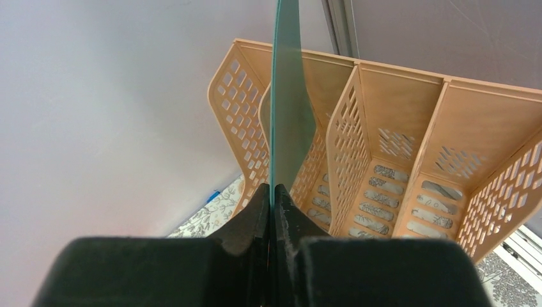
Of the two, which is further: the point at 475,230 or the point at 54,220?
the point at 54,220

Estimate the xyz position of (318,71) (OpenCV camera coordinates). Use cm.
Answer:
(5.2, -9.8, 31.7)

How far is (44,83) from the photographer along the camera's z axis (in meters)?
0.280

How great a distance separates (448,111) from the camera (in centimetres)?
27.6

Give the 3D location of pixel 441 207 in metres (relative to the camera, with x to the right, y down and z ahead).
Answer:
(0.268, 0.081, 0.436)

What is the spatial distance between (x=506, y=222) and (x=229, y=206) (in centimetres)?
45.5

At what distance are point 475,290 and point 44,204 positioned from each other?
490mm

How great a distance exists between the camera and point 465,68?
1.064 feet

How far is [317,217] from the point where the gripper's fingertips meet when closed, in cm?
37.2

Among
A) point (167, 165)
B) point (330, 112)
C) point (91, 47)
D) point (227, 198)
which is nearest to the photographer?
point (91, 47)

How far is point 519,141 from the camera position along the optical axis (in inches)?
10.32

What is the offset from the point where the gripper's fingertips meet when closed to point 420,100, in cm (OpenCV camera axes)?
(15.1, -7.6, 13.2)

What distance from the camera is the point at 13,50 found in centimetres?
24.9

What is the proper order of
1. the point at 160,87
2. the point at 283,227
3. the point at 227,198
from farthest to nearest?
1. the point at 227,198
2. the point at 160,87
3. the point at 283,227

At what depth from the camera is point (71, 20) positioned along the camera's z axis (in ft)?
0.846

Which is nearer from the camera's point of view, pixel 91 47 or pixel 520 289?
pixel 91 47

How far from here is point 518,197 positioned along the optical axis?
0.234 meters

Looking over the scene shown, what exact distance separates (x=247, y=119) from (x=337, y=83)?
162mm

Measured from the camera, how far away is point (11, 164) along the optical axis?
12.50 inches

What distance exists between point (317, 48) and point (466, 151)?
276 millimetres

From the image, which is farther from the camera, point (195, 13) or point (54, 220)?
point (54, 220)

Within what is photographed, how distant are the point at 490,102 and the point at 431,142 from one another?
0.117 m

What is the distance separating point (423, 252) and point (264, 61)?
1.149ft

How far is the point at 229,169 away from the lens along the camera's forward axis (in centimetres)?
57.5

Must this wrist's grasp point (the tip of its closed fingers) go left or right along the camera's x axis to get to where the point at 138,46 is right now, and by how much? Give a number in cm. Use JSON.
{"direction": "left", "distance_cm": 15.1}

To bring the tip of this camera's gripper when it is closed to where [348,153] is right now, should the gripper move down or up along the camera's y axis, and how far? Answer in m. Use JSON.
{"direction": "up", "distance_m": 0.023}

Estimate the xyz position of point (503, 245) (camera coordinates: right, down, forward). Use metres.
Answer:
(0.336, 0.130, 0.400)
